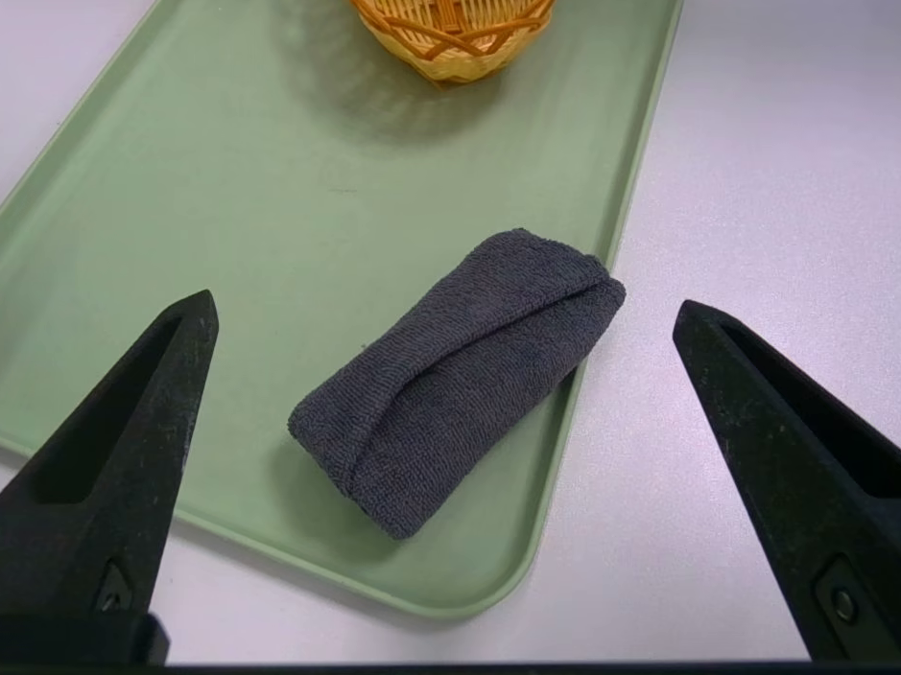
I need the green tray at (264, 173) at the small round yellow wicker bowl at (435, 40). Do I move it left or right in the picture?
Right
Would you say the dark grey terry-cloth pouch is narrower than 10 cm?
Yes
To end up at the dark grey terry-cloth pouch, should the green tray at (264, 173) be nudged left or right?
Right
